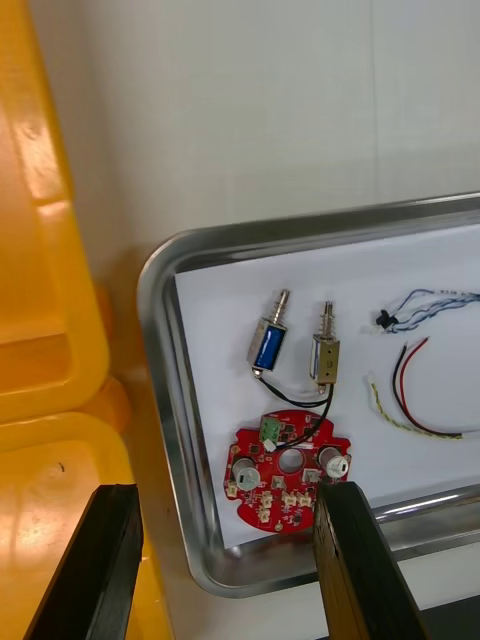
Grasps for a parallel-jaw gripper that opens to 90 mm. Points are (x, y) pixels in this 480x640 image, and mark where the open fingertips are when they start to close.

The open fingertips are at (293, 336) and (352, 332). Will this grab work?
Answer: Yes

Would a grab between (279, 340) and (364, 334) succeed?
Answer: No

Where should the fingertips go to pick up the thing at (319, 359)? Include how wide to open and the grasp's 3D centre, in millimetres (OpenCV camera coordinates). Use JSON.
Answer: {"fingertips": [[296, 342], [347, 345]], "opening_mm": 36, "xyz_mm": [61, 22, 262]}

